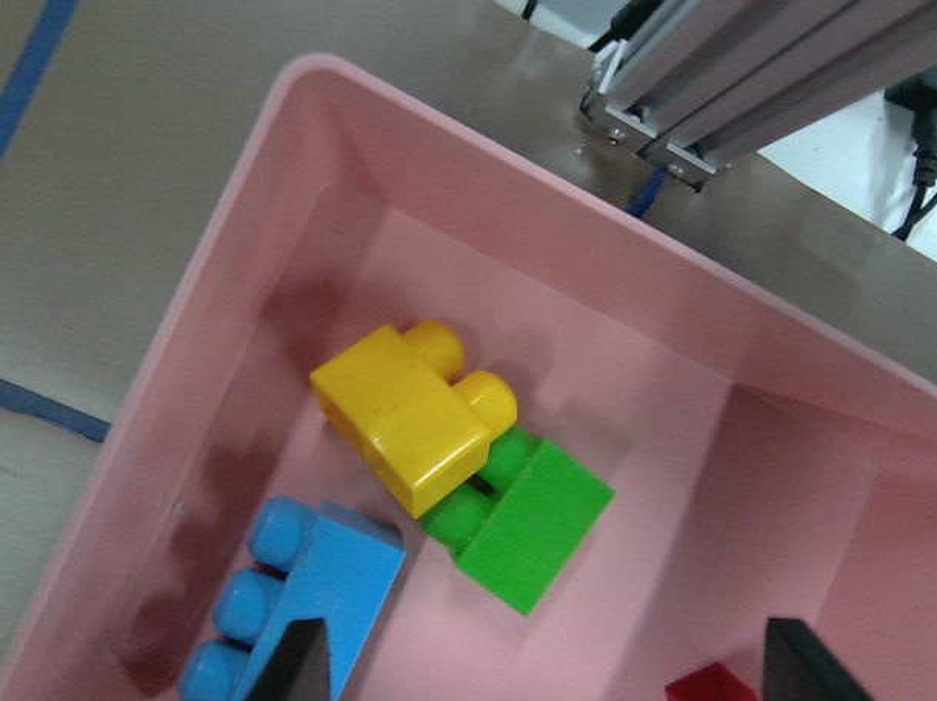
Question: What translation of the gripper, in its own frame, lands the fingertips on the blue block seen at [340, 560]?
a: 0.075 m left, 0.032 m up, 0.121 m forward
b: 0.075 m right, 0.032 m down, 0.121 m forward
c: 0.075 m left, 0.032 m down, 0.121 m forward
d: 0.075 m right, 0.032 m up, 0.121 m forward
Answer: c

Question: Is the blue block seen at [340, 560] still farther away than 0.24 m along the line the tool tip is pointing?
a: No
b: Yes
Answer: a

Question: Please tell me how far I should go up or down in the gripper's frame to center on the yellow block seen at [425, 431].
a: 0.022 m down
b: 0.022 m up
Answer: b

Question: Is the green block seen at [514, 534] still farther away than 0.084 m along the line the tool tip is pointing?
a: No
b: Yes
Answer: b

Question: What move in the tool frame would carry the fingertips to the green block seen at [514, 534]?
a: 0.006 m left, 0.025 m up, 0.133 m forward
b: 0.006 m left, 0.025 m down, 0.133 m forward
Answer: b

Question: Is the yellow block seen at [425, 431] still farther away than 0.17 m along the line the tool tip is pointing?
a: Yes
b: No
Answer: b

